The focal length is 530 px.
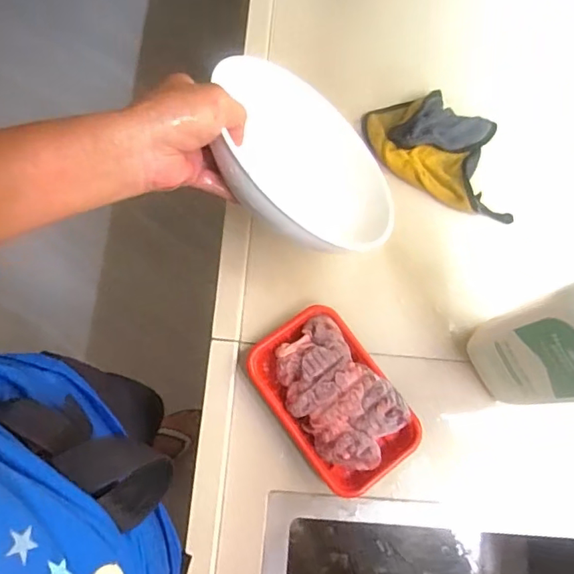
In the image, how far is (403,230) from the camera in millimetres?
583

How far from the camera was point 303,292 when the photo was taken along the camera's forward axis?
576 millimetres

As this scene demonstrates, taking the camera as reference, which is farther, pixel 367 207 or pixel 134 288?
pixel 134 288

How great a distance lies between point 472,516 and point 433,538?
21.1 centimetres

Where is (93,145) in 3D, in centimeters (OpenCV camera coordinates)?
(-13.3, -9.8, 36.4)

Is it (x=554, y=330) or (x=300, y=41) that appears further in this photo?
(x=300, y=41)

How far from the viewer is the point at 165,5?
5.994 ft

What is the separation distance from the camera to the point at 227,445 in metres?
0.537

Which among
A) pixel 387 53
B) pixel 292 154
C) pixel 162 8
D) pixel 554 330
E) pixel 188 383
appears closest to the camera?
pixel 554 330

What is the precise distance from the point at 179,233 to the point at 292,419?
0.945 m

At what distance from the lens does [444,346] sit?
575 mm

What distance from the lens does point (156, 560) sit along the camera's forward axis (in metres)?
0.401

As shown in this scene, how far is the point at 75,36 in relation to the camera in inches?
68.89

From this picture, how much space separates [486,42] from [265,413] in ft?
2.267

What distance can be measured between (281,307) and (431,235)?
0.187m

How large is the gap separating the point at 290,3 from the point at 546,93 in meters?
0.453

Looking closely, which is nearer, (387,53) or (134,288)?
(387,53)

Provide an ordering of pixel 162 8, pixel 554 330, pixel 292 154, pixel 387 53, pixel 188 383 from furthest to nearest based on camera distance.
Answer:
pixel 162 8, pixel 188 383, pixel 387 53, pixel 292 154, pixel 554 330

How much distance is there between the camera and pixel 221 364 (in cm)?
55.3

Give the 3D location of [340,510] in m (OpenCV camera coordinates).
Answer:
(0.053, 0.221, 0.524)

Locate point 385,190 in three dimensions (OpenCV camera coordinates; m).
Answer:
(0.102, -0.100, 0.549)

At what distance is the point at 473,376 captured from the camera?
1.874 ft

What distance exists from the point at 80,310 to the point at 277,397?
103.3 cm
